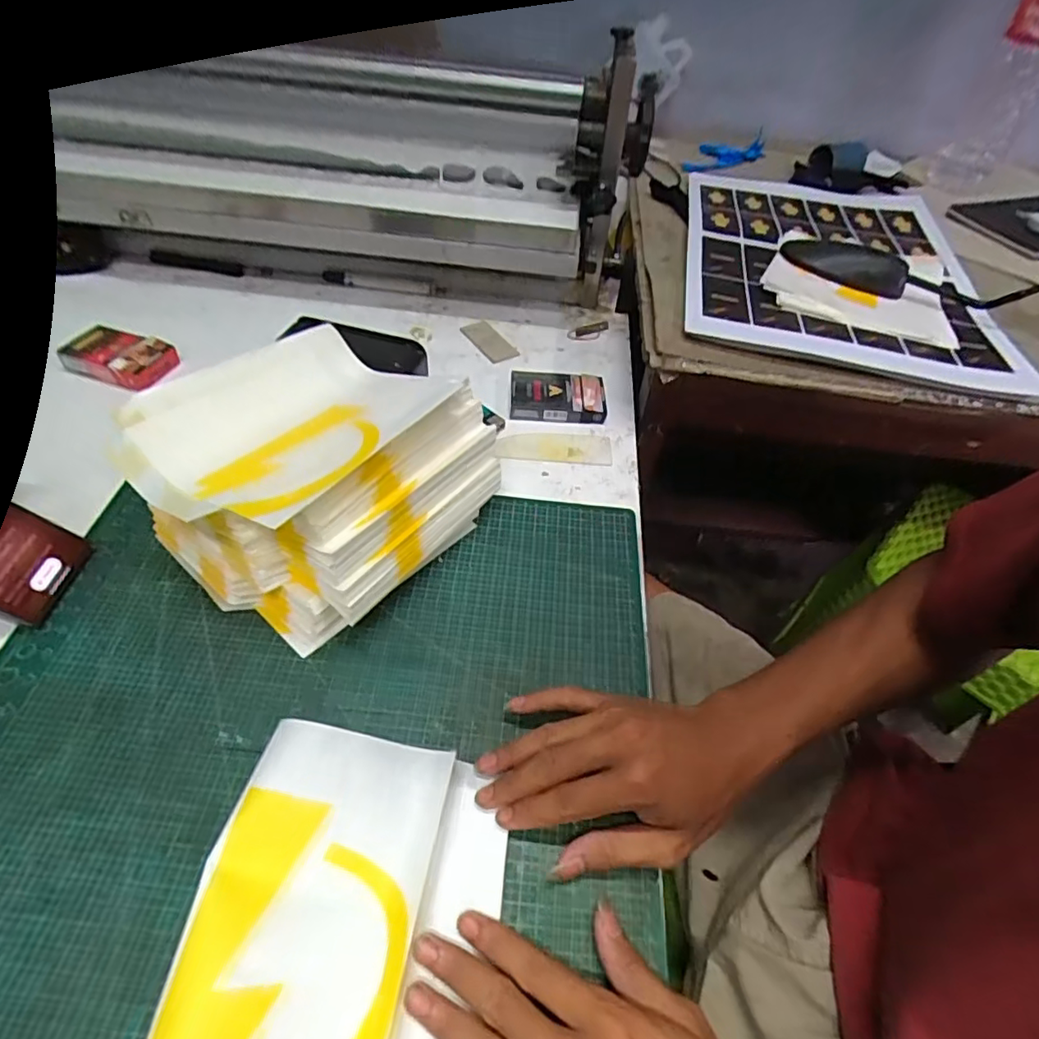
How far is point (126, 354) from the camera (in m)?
0.585
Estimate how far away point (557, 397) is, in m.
0.599
